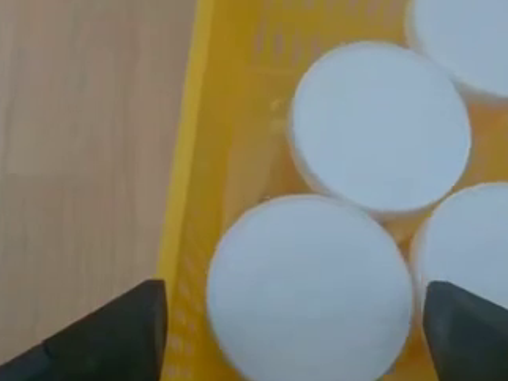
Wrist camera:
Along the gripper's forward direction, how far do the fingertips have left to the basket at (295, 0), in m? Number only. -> 0.091
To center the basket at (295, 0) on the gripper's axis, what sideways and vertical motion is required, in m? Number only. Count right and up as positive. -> 0.006, 0.068
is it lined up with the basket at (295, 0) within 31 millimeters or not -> No.
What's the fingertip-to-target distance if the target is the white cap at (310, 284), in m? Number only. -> 0.008
